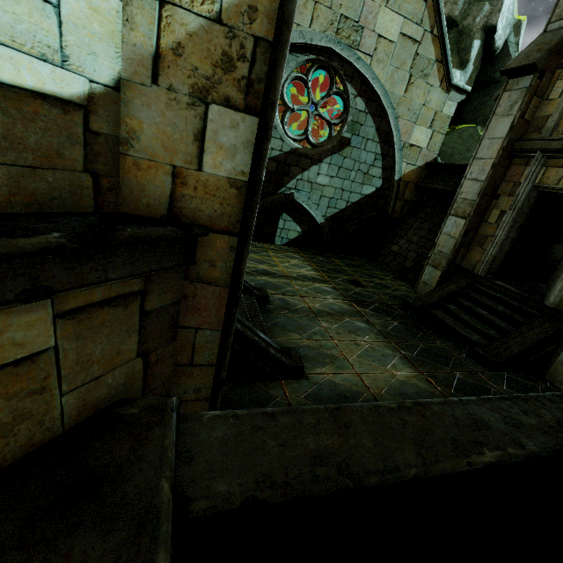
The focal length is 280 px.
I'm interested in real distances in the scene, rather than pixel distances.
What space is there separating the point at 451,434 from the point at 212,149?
3.18m

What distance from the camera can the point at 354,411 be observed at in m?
2.61

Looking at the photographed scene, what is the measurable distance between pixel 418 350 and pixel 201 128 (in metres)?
5.92

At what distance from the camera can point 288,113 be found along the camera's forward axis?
32.1ft

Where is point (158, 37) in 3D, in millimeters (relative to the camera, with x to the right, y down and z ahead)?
(-700, -1393, 1606)

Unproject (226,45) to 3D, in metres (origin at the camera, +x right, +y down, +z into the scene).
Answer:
(-0.33, -1.43, 1.70)

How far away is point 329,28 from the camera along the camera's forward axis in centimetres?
895

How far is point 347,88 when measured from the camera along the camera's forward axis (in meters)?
9.88

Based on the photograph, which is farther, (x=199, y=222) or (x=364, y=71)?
(x=364, y=71)

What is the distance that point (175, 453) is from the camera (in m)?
1.86

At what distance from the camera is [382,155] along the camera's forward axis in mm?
11219

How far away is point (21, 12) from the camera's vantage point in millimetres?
1220

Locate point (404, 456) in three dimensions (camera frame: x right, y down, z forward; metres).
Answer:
(1.00, 1.42, 2.28)

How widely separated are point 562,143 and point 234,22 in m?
8.53

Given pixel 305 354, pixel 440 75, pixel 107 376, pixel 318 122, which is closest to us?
pixel 107 376

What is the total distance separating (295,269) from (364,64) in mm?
7449

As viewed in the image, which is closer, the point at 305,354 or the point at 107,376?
the point at 107,376

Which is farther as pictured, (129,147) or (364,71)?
(364,71)

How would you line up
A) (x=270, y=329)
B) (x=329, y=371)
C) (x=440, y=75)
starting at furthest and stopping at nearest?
(x=440, y=75) > (x=270, y=329) > (x=329, y=371)

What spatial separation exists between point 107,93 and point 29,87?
377mm

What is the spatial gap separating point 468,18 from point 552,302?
615 inches

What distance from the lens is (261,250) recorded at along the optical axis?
10266 millimetres

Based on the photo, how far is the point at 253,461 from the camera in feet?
6.42
